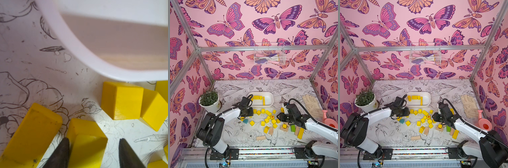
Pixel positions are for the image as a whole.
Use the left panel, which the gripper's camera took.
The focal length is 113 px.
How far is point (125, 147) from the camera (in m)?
0.08
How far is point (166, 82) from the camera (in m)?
0.13
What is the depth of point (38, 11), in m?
0.10
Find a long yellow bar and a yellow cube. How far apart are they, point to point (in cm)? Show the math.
Long yellow bar: at (26, 144), depth: about 9.2 cm
Yellow cube: at (87, 154), depth: about 9.2 cm
Offset in the image plane: about 5.0 cm
Depth offset = 9.2 - 9.2 = 0.0 cm
Distance = sqrt(offset in the image plane^2 + depth offset^2) = sqrt(5.0^2 + 0.0^2) = 5.0 cm
